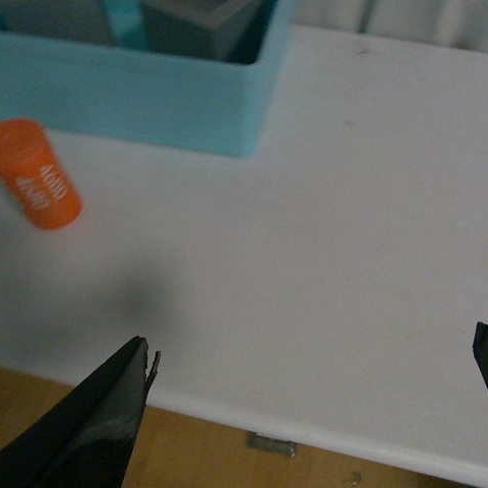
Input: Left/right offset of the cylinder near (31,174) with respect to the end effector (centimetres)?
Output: Left 17.4 centimetres
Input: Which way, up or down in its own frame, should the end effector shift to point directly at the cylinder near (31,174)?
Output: Down
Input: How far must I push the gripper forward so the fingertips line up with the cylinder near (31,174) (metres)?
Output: About 0.198 metres
